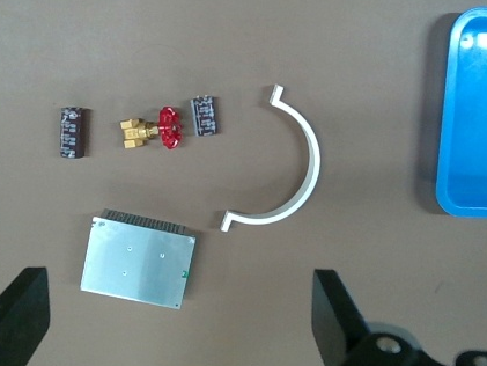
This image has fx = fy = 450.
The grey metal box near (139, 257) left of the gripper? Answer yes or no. Yes.
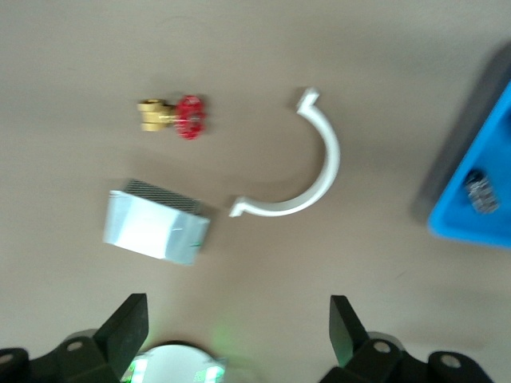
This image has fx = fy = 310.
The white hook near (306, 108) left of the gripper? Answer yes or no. No.
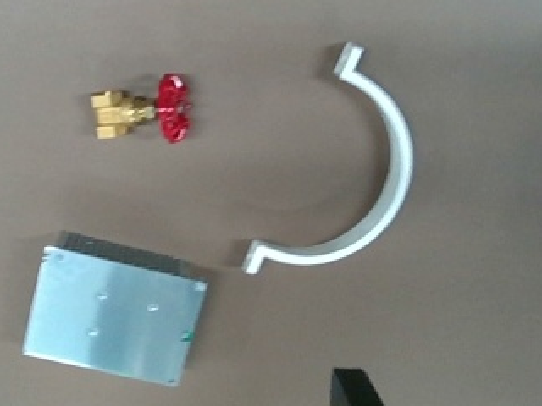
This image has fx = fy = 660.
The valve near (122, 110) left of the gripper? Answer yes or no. Yes.
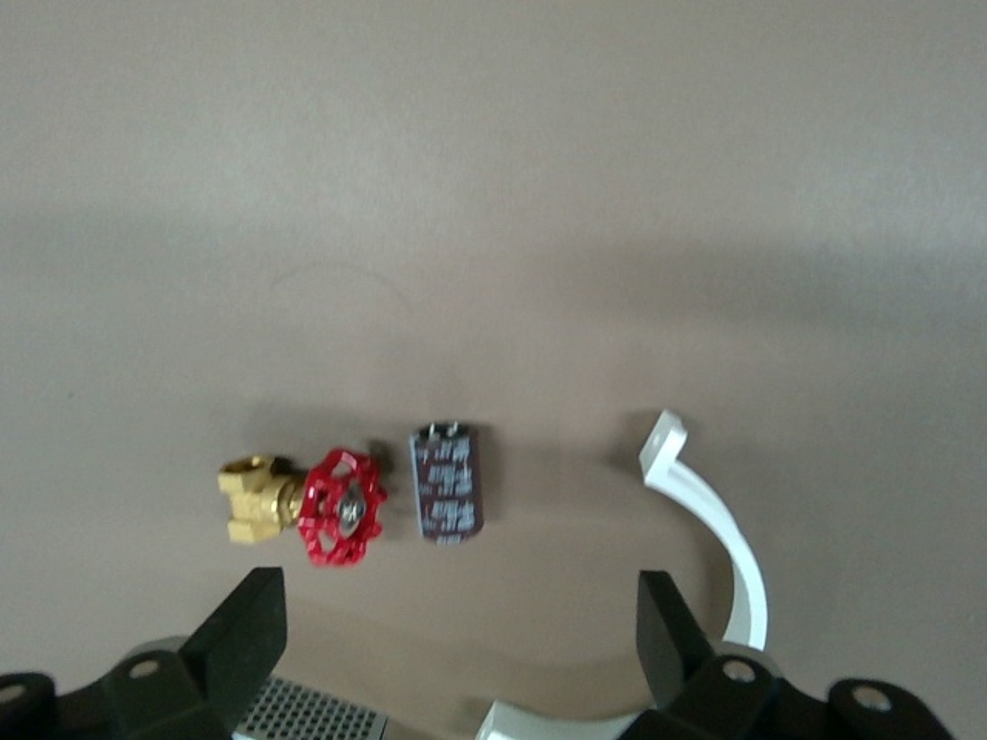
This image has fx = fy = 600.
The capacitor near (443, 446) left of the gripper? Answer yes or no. Yes.
